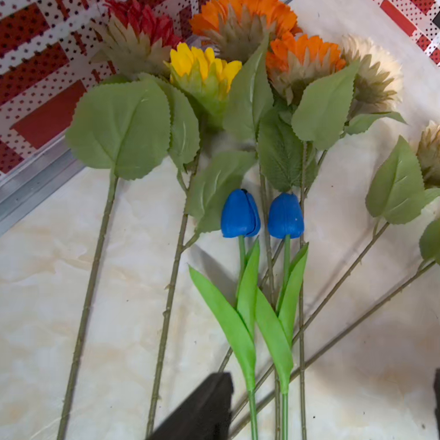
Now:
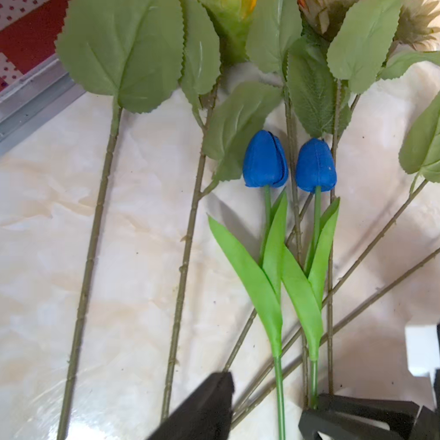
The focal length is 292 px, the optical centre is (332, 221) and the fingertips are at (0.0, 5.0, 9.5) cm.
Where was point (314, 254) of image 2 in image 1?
[284, 294]
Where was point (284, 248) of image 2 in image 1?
[257, 290]
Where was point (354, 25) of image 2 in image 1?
[312, 98]
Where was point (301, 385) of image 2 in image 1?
[274, 417]
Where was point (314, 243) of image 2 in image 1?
[284, 285]
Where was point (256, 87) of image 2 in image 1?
[232, 154]
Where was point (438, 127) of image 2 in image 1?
[396, 176]
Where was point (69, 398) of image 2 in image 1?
[62, 434]
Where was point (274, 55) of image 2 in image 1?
[248, 126]
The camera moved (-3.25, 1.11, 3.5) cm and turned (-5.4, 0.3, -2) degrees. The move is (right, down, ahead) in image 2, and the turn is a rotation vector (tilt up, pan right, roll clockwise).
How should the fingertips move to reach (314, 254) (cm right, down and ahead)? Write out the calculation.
In image 1: (284, 294)
Lens distortion: small
With the camera's turn undone = (284, 294) rotated by (5.4, -0.3, 2) degrees = (281, 264)
Shift in x = 281 − 314 = -33 px
Pixels from centre = 281 − 332 = -51 px
Depth = (focal length × move right − pixels from centre × move ahead) / shift = (292 × (-3.25) − (-51) × 3.5) / (-33) = (-949 − (-178.5)) / (-33) = -770.5 / (-33) = 23.3 cm
Right of the camera = (x − centre x) × depth / focal length = (314 − 332) × 23.3 / 292 = -1.4 cm
Down from the camera = (y − centre y) × depth / focal length = (254 − 221) × 23.3 / 292 = 2.6 cm
Offset = (right, down, depth) − fingertips = (-1.4, 2.6, 23.3) − (0.0, 5.0, 9.5) = (-1.4, -2.4, 13.8) cm
Is that point where the fingertips would close? no
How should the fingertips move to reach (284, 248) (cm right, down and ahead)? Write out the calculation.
In image 1: (257, 290)
Lens distortion: small
With the camera's turn undone = (257, 290) rotated by (5.4, -0.3, 2) degrees = (255, 259)
Shift in x = 255 − 284 = -29 px
Pixels from centre = 255 − 332 = -77 px
Depth = (focal length × move right − pixels from centre × move ahead) / shift = (292 × (-3.25) − (-77) × 3.5) / (-29) = (-949 − (-269.5)) / (-29) = -679.5 / (-29) = 23.4 cm
Right of the camera ≈ -3.8 cm
Down from the camera ≈ 2.0 cm
Offset = (right, down, depth) − fingertips = (-3.8, 2.0, 23.4) − (0.0, 5.0, 9.5) = (-3.8, -3.0, 13.9) cm
Is that point where the fingertips would close? no
